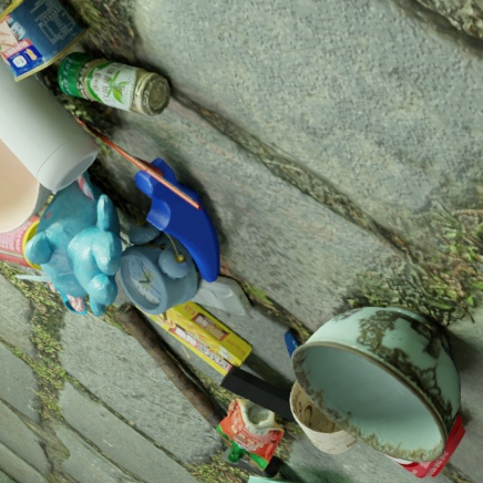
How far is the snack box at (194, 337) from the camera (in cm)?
124.3
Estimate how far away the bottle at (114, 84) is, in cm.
91.4
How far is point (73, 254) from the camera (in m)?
1.042
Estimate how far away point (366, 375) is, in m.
0.882
